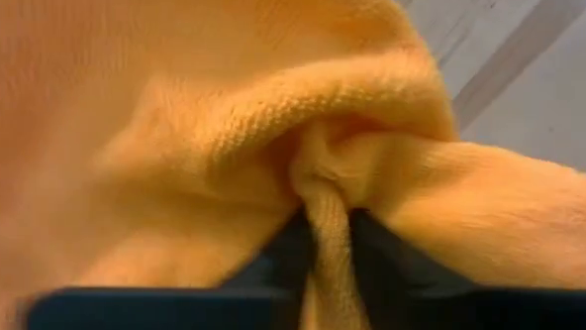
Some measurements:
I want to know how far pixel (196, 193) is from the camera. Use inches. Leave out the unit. 4.2
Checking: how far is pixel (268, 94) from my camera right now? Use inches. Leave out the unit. 3.8
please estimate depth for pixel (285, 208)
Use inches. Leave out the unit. 4.2
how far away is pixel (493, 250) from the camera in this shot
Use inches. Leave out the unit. 3.4
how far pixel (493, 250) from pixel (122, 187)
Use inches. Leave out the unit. 4.6
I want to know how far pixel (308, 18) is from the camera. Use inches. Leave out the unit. 4.0
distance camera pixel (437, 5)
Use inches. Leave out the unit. 3.8
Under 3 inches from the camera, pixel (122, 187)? no
